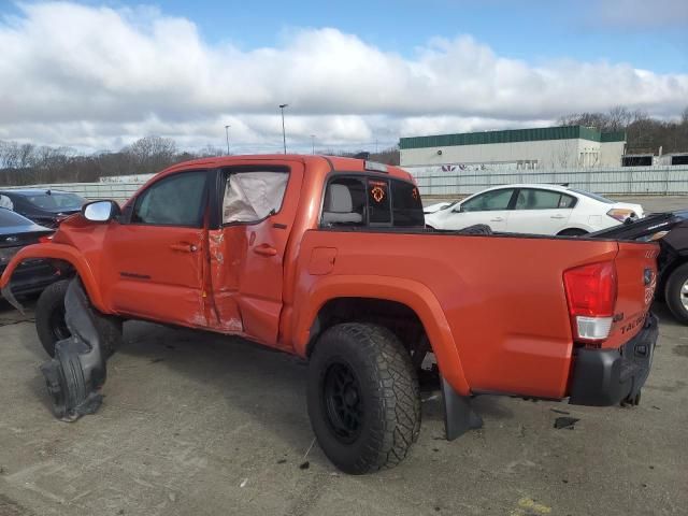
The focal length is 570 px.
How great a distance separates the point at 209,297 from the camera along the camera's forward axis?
4.11m

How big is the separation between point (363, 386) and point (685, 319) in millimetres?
4736

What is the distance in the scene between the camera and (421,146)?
6800 centimetres

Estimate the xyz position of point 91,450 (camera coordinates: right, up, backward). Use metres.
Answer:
(-1.58, -1.21, -3.58)

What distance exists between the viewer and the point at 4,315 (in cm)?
746

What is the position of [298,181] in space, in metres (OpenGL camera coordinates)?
(-0.30, 0.50, -3.73)

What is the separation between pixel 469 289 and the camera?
9.02 ft

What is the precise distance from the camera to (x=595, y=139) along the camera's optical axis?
228 feet

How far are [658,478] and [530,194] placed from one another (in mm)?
7669

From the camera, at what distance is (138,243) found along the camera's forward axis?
14.9 feet

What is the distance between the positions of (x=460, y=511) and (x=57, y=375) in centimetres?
289

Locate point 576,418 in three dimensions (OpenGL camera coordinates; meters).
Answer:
(1.62, -1.12, -3.95)

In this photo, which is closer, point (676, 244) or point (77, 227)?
point (77, 227)

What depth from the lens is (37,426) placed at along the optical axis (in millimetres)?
3979

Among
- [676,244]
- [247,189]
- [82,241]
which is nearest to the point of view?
[247,189]

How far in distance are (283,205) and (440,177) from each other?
116 ft

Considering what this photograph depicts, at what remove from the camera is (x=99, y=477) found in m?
3.24

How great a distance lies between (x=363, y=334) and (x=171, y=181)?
230 centimetres

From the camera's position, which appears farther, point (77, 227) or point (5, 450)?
point (77, 227)

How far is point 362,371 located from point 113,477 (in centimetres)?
158

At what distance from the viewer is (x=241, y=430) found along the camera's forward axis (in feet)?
12.6

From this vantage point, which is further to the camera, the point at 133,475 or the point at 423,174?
the point at 423,174

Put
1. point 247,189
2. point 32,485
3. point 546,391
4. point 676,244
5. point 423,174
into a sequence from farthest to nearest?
point 423,174, point 676,244, point 247,189, point 32,485, point 546,391
